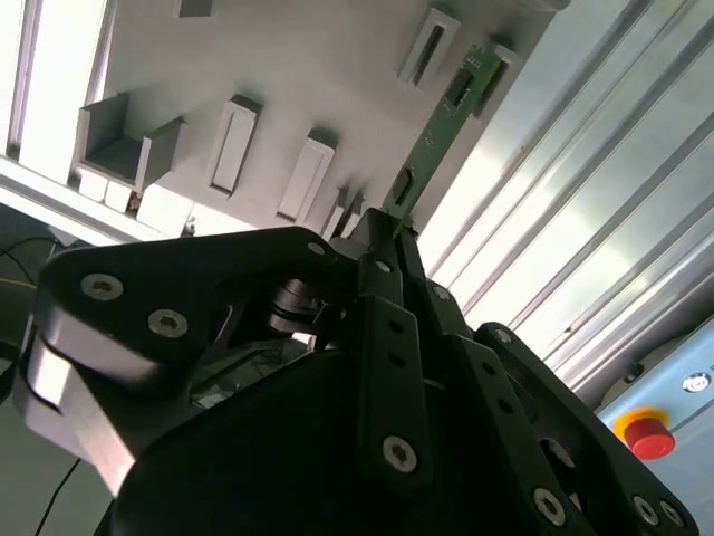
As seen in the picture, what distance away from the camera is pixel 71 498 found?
53.49 inches

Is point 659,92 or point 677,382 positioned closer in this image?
point 659,92

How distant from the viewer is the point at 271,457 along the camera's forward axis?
6.2 cm

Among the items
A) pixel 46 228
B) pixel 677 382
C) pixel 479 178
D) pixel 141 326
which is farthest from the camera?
pixel 46 228

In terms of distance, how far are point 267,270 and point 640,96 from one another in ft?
0.82

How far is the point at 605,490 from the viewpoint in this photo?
84mm

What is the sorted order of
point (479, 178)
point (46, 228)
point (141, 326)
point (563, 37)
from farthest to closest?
point (46, 228) > point (479, 178) > point (563, 37) > point (141, 326)

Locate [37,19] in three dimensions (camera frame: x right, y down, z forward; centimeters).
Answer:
(-17.6, -13.6, 24.3)

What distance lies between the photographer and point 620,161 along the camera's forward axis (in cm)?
26.3

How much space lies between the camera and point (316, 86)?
244 millimetres

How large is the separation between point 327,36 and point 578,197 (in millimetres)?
179

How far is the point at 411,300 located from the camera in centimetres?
12.5

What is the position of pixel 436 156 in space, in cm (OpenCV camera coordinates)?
(2.9, -3.8, 15.5)

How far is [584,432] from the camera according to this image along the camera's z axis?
0.10m

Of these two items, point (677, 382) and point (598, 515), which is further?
point (677, 382)

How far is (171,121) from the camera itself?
0.26m

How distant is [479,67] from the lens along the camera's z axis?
0.486 ft

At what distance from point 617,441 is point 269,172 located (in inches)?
9.00

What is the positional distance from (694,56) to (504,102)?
0.323 feet

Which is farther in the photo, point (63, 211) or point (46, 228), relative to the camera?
point (46, 228)

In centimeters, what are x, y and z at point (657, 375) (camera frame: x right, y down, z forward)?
(20.8, 7.6, 30.0)

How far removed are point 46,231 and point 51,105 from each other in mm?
1238

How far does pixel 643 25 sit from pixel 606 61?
2.2cm
